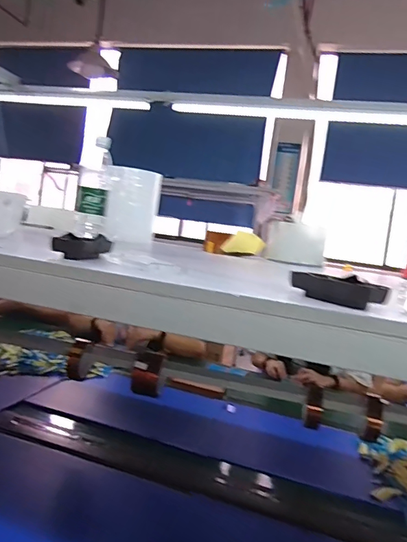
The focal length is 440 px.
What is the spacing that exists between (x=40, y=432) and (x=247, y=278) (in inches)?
24.38

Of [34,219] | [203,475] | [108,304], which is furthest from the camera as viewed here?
[34,219]

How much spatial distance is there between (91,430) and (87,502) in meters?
0.168

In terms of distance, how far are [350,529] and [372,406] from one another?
0.239m

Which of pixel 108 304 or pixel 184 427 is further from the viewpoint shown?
pixel 184 427

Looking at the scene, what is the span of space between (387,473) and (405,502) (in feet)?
0.402

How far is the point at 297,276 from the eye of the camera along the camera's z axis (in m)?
0.534

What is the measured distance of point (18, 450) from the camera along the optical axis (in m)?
0.980

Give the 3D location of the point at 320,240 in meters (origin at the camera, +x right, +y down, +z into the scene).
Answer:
(0.316, -0.083, 1.206)

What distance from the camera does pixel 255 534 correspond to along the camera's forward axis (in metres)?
0.842

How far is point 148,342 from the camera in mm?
1744

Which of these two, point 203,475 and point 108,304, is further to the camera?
point 108,304

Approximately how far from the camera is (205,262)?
3.928ft

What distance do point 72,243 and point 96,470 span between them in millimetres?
611

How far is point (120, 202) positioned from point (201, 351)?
0.854 meters

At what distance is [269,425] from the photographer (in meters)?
1.300

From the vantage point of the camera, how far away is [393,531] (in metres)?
0.896

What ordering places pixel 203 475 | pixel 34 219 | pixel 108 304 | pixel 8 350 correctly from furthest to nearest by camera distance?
pixel 8 350 → pixel 34 219 → pixel 108 304 → pixel 203 475

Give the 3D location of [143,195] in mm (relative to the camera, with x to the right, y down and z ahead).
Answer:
(-163, -204, 1188)

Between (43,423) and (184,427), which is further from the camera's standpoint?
(184,427)

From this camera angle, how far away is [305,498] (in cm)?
95.5

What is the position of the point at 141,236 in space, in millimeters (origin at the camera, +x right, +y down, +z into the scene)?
(-173, -98, 1227)

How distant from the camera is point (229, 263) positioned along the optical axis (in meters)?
1.208
